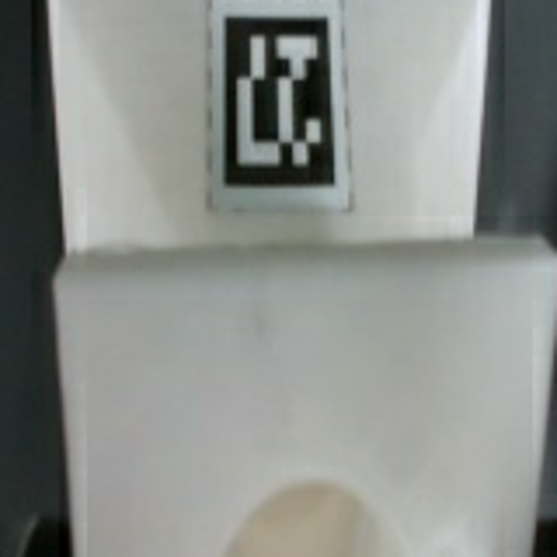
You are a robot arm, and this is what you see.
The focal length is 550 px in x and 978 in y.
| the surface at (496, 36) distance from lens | 126 mm |
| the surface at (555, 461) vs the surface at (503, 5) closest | the surface at (503, 5) |
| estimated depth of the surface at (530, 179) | 134 mm |
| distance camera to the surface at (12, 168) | 122 mm |
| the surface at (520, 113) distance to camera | 130 mm |
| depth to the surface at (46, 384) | 133 mm |
